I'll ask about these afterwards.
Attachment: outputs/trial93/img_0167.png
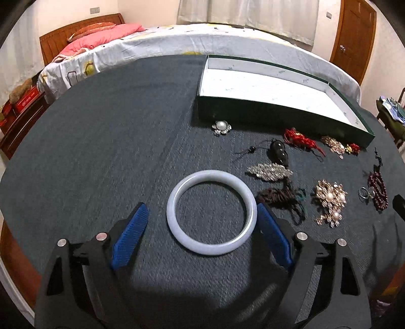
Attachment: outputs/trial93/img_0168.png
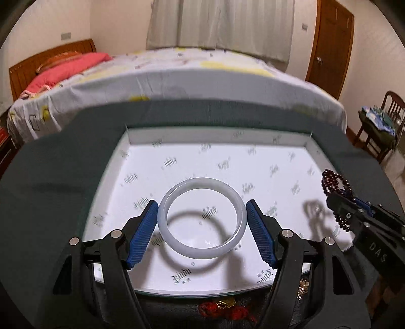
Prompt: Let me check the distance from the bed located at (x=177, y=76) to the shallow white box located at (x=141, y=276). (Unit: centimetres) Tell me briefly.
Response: I'd say 48.4 centimetres.

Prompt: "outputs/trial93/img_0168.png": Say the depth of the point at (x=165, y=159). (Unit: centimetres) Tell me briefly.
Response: Roughly 21.7 centimetres from the viewpoint.

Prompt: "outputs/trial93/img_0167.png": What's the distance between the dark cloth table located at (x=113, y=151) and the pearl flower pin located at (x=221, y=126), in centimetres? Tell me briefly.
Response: Approximately 12.5 centimetres.

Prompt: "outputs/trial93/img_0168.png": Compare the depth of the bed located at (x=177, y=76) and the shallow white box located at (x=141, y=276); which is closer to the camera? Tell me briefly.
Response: The shallow white box.

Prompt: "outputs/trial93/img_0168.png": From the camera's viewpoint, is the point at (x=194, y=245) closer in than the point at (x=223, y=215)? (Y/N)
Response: Y

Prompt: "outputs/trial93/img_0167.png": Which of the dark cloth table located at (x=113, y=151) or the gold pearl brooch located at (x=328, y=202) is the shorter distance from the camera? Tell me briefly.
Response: Should be the gold pearl brooch.

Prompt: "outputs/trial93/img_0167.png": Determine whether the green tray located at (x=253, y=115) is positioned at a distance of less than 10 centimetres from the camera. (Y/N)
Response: N

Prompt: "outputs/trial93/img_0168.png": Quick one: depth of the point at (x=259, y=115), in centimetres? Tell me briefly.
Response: That's 38.1 centimetres.

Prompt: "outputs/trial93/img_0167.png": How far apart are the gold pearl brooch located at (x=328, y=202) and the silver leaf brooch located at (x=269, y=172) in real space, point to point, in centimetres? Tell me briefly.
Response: 7.1 centimetres

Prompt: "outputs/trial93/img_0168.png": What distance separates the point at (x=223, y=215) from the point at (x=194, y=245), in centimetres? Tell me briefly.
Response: Around 4.5 centimetres.

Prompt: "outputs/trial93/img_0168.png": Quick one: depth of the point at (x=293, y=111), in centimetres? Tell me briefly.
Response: Roughly 44.4 centimetres.

